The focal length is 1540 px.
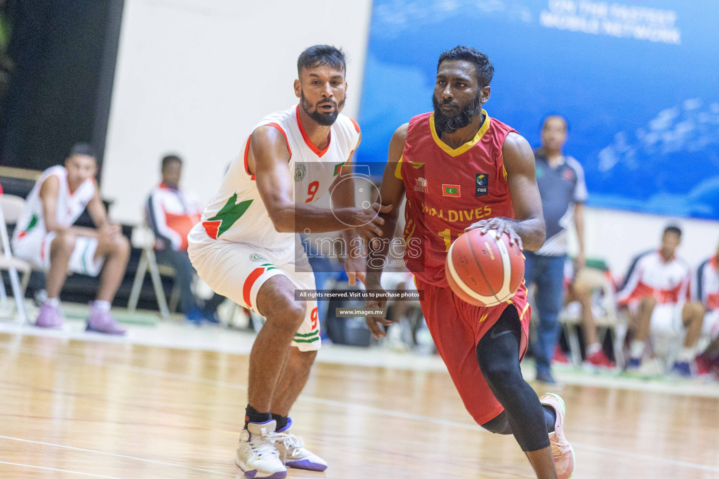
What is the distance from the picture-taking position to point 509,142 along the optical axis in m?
5.40

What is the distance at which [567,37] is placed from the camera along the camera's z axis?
21.0m

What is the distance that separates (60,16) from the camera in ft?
63.7

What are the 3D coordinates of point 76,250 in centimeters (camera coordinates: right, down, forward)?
(-245, 10, 1335)

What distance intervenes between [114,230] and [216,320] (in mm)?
4291

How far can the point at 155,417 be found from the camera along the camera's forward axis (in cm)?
716

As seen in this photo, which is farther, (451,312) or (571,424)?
(571,424)

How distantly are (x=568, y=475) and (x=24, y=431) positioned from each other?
203 centimetres

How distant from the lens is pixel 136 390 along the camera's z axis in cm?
851

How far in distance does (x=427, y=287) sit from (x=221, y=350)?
7590 mm

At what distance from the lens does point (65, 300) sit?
17578 millimetres

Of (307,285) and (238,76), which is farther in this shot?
(238,76)

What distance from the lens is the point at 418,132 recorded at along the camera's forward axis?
19.1 ft

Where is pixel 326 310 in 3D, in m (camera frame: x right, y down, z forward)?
(-0.35, 0.77, 16.66)

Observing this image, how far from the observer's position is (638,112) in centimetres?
2125

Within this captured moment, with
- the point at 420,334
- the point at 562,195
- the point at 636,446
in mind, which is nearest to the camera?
the point at 636,446

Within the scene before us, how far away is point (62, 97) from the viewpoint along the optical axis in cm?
1942

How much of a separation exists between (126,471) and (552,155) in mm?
8113

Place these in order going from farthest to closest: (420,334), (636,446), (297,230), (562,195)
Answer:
(420,334)
(562,195)
(636,446)
(297,230)

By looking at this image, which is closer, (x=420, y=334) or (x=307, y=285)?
(x=307, y=285)

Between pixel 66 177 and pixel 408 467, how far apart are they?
26.1 ft

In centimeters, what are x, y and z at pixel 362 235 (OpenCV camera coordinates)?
(1, -1, 555)

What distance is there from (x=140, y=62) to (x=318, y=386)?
1052 centimetres
